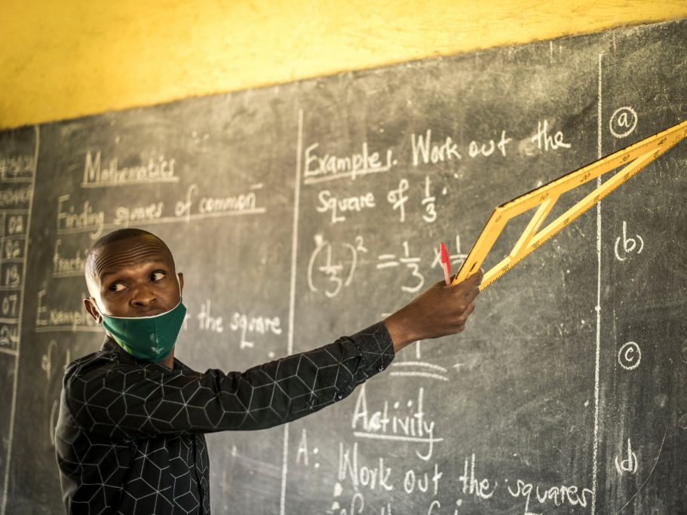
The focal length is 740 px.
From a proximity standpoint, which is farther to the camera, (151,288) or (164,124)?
(164,124)

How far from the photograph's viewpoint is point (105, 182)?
3527 mm

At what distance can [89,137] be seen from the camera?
143 inches

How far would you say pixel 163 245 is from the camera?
1728 millimetres

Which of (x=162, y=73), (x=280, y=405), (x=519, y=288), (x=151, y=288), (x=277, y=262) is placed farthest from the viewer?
(x=162, y=73)

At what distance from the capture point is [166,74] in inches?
134

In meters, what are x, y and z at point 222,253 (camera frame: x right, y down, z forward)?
(-0.50, -0.02, 3.07)

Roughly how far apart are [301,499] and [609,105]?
1.71m

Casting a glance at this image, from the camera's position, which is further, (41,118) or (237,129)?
(41,118)

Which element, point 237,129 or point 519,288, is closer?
point 519,288

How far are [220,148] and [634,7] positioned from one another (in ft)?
5.57

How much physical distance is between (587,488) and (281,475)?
1141 millimetres

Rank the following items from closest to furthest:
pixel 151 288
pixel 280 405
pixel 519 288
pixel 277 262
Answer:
pixel 280 405, pixel 151 288, pixel 519 288, pixel 277 262

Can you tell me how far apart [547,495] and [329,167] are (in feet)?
4.51

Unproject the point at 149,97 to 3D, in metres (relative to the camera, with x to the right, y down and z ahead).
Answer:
(-0.89, -0.74, 3.44)

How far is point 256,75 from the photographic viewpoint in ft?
10.2

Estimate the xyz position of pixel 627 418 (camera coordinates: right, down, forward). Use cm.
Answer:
(79, 45, 207)

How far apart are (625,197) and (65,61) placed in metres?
2.92

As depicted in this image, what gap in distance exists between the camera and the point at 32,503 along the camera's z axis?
138 inches

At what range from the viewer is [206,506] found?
1618 mm

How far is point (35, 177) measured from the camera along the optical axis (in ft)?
12.5

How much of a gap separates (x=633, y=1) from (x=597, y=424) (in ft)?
4.15

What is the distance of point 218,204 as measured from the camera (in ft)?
10.2
